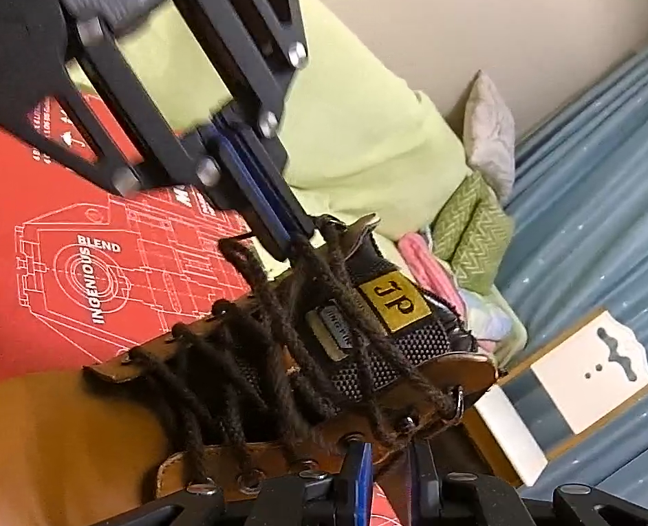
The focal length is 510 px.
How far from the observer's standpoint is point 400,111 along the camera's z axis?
4.998 ft

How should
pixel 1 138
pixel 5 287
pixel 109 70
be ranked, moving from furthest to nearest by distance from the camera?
pixel 1 138
pixel 5 287
pixel 109 70

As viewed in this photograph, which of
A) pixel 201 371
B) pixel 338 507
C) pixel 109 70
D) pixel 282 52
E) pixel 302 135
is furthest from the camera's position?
pixel 302 135

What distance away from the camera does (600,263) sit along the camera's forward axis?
208.0 cm

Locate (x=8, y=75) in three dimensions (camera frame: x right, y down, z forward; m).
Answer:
(-0.084, -0.052, 0.111)

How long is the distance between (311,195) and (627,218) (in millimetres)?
1484

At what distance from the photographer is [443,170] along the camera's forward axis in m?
1.841

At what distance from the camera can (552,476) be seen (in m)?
2.057

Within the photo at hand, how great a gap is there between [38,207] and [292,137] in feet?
3.700

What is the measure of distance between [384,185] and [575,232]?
106.8cm

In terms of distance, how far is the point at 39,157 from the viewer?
14.02 inches

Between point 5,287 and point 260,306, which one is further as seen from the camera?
point 5,287

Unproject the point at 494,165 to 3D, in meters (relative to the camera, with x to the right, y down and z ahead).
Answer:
(0.692, -0.419, 2.026)

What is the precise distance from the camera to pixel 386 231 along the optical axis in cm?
193.0

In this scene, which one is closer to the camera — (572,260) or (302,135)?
(302,135)

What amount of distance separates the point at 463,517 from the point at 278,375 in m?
0.100

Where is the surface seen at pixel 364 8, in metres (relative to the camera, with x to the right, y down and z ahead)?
(0.105, -0.850, 1.559)

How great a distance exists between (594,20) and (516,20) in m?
0.487

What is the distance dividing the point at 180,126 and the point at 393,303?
1.134 metres

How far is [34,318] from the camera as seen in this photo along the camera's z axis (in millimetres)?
261

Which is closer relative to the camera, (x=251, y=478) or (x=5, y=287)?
(x=251, y=478)

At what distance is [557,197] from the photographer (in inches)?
90.82

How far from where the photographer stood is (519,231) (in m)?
2.377
